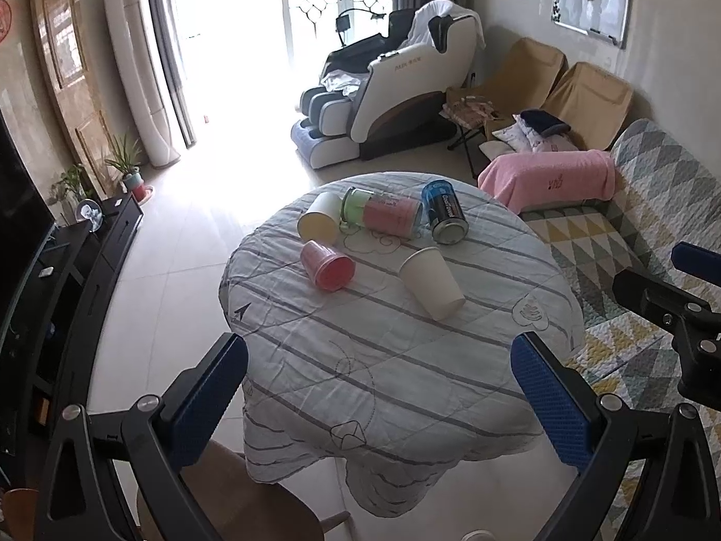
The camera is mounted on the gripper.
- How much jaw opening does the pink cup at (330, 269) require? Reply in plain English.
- The pink cup at (330, 269) measures 57 mm across.
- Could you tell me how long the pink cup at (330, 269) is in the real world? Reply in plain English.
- The true length of the pink cup at (330, 269), not its pixel size, is 87 mm.
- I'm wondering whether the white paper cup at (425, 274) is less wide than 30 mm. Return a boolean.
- False
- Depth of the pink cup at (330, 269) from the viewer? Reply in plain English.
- The estimated depth of the pink cup at (330, 269) from the camera is 465 mm.
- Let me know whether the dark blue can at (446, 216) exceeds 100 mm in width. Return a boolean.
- False
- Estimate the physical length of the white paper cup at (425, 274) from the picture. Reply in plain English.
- The overall length of the white paper cup at (425, 274) works out to 100 mm.
